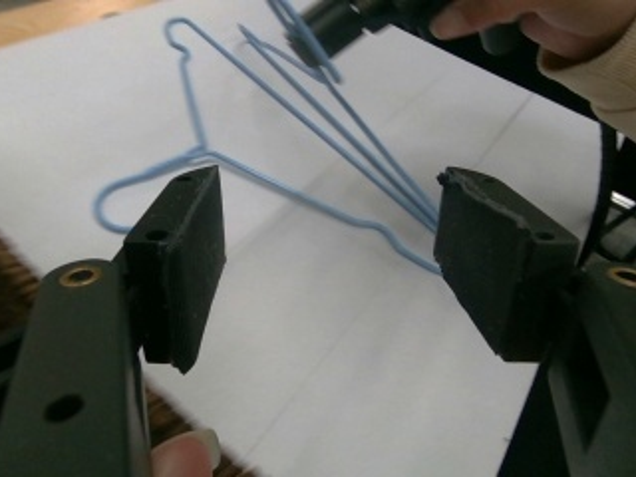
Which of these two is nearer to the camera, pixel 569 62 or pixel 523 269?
pixel 523 269

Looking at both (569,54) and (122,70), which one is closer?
(569,54)

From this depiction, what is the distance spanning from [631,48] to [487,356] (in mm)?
190

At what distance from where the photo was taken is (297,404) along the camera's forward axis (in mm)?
233

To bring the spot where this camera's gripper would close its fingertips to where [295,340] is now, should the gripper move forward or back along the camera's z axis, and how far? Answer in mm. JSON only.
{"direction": "forward", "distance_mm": 148}

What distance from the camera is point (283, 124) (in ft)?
1.259

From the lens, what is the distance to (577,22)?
0.745 feet

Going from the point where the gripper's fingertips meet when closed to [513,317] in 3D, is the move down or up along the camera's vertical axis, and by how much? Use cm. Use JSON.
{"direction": "down", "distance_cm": 2.0}

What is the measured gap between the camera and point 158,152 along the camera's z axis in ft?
1.085

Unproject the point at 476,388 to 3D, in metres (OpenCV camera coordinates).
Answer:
(0.094, 0.090, 0.261)

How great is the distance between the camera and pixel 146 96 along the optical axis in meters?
0.370

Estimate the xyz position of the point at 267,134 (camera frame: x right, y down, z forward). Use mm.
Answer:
(-44, -90, 371)

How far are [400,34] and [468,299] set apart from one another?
0.521m

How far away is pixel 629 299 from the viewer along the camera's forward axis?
0.070 meters

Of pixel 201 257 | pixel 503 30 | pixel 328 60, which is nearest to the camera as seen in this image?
pixel 201 257

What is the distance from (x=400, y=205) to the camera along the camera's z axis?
1.139 feet

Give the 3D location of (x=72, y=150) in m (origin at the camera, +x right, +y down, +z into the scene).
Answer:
(-0.184, -0.066, 0.314)

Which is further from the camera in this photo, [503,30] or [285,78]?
[285,78]

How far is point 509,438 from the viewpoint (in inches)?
9.68

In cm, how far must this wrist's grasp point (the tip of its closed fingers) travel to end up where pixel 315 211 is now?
21.7

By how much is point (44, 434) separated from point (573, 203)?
0.436 m

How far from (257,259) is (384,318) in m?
0.092

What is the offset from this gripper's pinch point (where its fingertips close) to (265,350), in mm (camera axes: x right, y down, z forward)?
(-31, 69, 140)

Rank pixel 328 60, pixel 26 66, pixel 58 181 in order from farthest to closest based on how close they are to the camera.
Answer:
pixel 26 66, pixel 58 181, pixel 328 60

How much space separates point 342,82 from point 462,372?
0.309 m

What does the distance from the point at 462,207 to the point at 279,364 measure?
17.1cm

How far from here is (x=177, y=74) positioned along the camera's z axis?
1.313 feet
